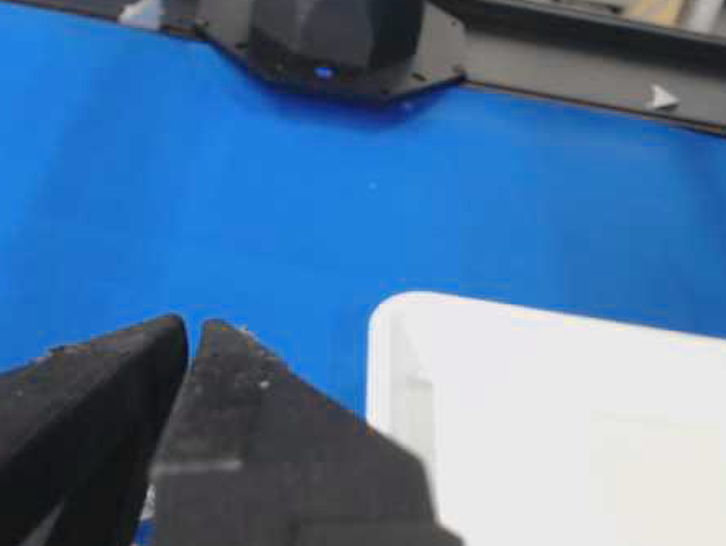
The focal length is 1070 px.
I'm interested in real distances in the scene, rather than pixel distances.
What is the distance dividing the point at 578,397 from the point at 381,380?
12.4cm

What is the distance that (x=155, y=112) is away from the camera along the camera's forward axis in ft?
2.382

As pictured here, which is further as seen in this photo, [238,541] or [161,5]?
[161,5]

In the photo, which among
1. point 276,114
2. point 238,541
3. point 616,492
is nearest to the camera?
point 238,541

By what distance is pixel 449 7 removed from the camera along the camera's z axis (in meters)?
0.943

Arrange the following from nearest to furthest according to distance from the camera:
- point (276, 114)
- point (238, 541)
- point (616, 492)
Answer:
point (238, 541), point (616, 492), point (276, 114)

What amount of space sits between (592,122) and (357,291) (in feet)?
1.017

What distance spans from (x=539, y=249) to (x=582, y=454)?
0.176m

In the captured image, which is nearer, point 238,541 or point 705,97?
point 238,541

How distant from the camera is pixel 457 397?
553 millimetres

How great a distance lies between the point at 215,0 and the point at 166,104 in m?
0.150

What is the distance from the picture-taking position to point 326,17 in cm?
77.3

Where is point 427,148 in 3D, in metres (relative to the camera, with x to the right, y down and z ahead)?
(0.046, -0.087, 0.750)

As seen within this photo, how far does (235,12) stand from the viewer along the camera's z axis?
2.743 feet

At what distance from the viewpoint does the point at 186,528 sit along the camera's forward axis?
0.212 ft

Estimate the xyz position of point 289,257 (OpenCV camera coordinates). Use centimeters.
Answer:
(-4.3, -0.9, 62.4)

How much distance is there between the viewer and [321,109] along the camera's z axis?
2.529ft

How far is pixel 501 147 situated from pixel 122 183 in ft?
0.899

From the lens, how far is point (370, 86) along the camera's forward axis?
0.779m

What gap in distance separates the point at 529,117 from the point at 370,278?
25.9 cm

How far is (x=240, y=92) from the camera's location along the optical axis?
0.768 m

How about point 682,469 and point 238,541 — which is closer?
point 238,541

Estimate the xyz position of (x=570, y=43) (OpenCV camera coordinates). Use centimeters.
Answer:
(18.3, -20.2, 94.3)
